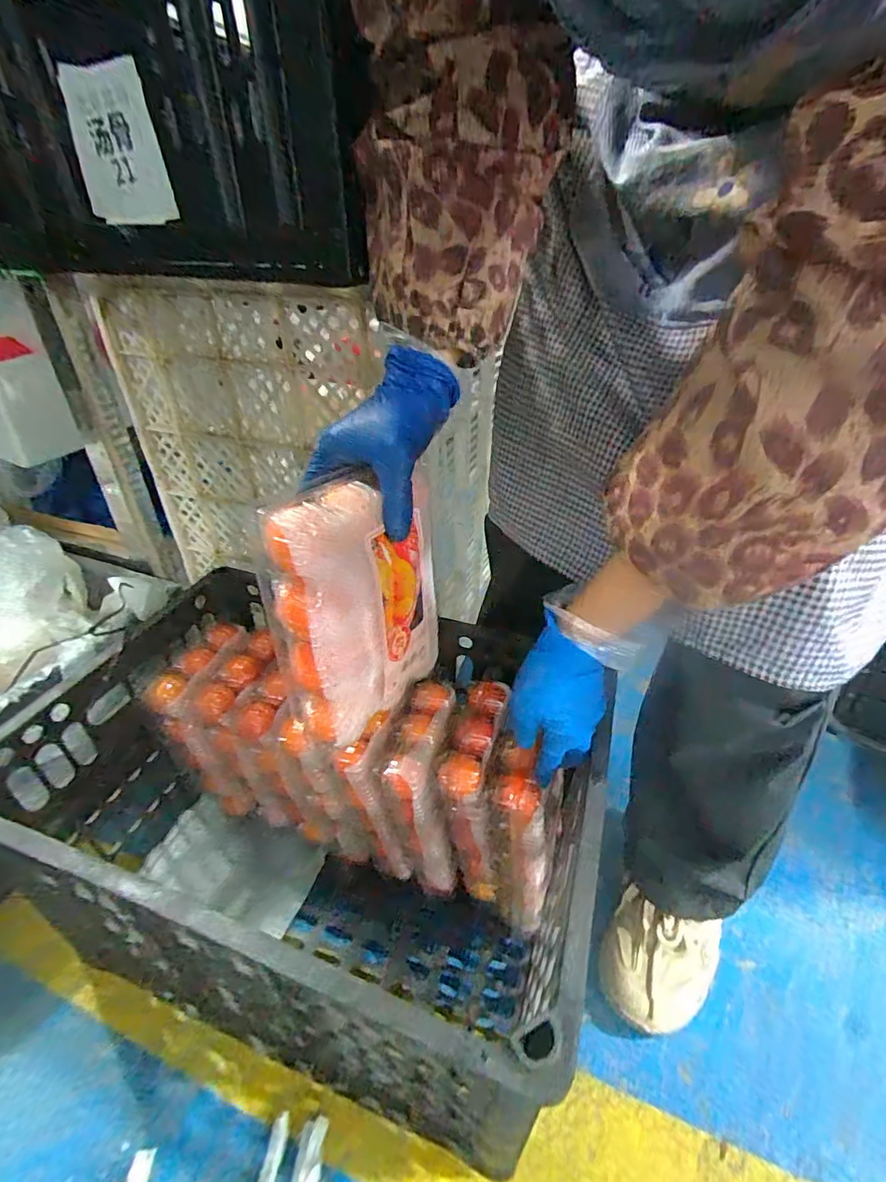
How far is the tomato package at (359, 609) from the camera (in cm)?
35.0
